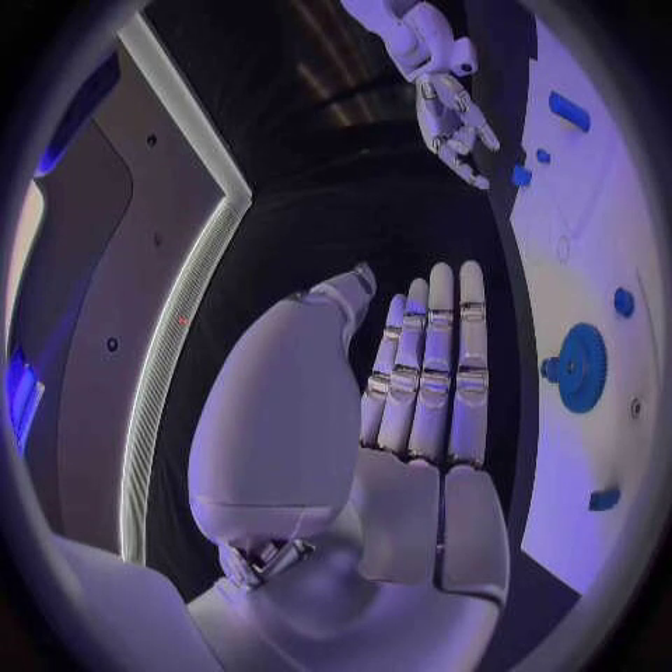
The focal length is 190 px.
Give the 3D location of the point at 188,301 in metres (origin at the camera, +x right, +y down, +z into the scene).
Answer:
(-0.912, -0.173, 0.937)

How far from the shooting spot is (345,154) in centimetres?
103.1

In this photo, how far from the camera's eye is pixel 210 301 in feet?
3.176

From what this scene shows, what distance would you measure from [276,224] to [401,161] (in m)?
0.787

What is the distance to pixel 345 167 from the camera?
104.0 centimetres

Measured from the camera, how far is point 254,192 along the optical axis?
4.260ft

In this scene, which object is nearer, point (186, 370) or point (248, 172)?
point (186, 370)

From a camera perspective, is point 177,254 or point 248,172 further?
point 248,172

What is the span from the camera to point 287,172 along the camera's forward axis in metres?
1.188

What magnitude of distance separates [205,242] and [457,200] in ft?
4.721

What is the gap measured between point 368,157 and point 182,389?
152.7 centimetres

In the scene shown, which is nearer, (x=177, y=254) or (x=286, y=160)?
(x=177, y=254)

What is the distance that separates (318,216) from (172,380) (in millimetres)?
1115

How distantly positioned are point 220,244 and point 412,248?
118.5 centimetres

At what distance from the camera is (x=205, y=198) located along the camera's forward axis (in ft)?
3.231

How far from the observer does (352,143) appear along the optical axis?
96.7 centimetres

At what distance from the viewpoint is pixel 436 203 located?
2.321 feet

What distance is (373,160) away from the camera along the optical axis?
968 millimetres

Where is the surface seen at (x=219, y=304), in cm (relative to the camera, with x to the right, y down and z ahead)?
(-66.4, -14.6, 93.0)

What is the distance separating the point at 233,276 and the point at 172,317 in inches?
16.57

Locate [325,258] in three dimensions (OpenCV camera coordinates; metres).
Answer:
(-0.061, -0.276, 0.804)
